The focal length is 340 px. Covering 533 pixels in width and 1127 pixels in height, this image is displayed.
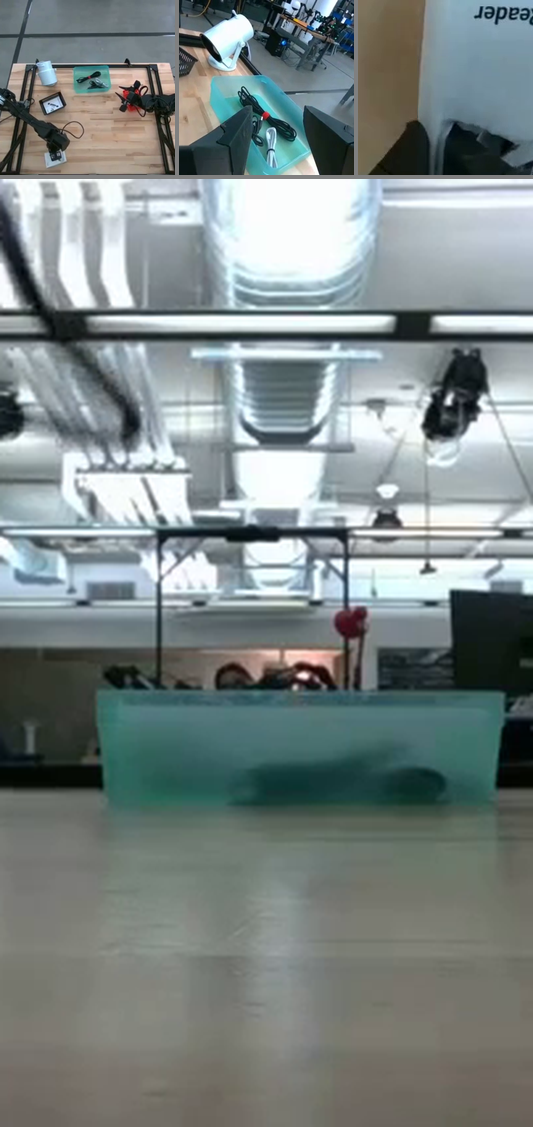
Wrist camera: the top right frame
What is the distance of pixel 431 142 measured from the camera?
0.095 metres

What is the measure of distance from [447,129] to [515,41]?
32 millimetres

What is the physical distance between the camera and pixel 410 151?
0.083 meters

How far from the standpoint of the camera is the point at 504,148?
11.1 centimetres

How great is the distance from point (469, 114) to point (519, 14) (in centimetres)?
3.2

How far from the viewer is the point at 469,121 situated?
0.339 ft

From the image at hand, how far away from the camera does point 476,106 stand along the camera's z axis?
10.2 centimetres

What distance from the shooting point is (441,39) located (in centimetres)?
9.2

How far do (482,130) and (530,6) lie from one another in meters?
0.039

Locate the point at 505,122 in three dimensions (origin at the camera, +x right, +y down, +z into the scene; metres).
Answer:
(0.018, 0.011, 0.107)

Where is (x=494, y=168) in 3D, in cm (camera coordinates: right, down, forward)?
(1.0, 1.8, 7.6)

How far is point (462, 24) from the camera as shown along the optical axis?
0.092 m

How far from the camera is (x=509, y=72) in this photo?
0.333 feet

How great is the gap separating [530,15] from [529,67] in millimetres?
16

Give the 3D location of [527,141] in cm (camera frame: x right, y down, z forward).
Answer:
(2.6, 1.7, 11.3)

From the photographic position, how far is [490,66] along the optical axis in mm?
99
